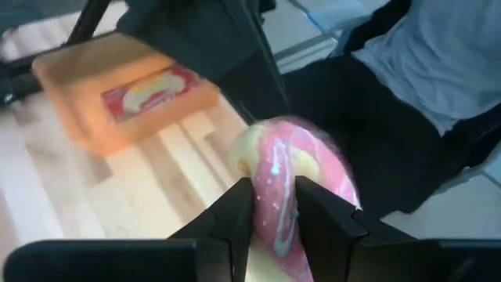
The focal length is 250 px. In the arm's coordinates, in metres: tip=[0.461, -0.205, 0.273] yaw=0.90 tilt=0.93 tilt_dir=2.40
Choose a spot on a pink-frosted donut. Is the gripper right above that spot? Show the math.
Pink-frosted donut: pixel (282, 150)
Where the gripper would land: (275, 187)
Gap right in the picture: about 0.001 m
Gap up in the picture: about 0.011 m
Picture right, in the arm's axes = (cos(yaw), sin(yaw)) = (cos(0.90), sin(0.90)) = (0.622, 0.783)
Picture up, in the arm's axes = (-sin(yaw), cos(yaw)) = (-0.783, 0.622)
Move = gap right * picture right + gap up * picture up = 0.001 * (0.622, 0.783) + 0.011 * (-0.783, 0.622) = (-0.008, 0.008) m
Goal = tip + move = (0.461, -0.205) + (-0.008, 0.008) = (0.453, -0.197) m
Distance to move = sqrt((-0.008)^2 + 0.008^2) = 0.011 m
Lined up (within 0.02 m)? 0.011 < 0.02, so yes
